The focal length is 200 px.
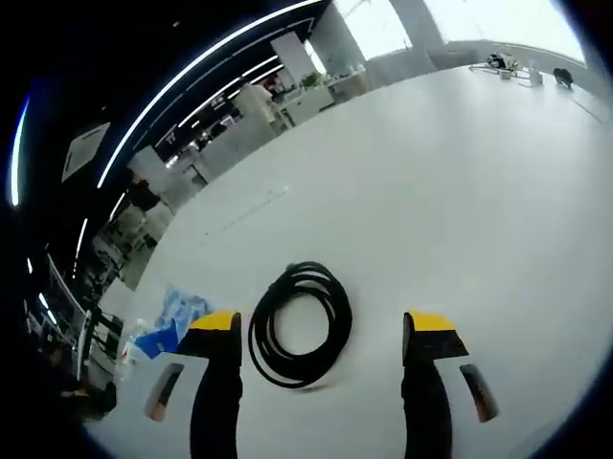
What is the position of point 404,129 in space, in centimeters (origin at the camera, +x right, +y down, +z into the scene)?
(18.4, -19.8, 36.4)

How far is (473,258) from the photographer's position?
13.8 centimetres

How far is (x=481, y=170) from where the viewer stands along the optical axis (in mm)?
193

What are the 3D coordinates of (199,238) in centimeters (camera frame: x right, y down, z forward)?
(-31.1, 3.9, 47.0)

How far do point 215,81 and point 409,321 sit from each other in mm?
5764

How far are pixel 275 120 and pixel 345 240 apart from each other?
8.899 ft

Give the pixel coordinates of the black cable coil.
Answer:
(298,323)

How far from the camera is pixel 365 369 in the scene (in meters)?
0.123

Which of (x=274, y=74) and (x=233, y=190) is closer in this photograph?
(x=233, y=190)

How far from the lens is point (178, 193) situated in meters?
2.399

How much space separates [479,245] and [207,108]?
3632mm

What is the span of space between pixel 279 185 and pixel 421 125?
13.32 inches

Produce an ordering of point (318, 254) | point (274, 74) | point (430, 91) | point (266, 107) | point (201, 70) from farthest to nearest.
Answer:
1. point (274, 74)
2. point (201, 70)
3. point (266, 107)
4. point (430, 91)
5. point (318, 254)

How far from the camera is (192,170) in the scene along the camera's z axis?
2999mm

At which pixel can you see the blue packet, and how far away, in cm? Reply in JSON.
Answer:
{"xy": [170, 328], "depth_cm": 19.3}

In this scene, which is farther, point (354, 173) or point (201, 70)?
point (201, 70)

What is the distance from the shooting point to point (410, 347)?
2.70 inches

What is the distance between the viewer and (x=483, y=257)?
0.133 m

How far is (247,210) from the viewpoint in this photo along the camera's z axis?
426mm
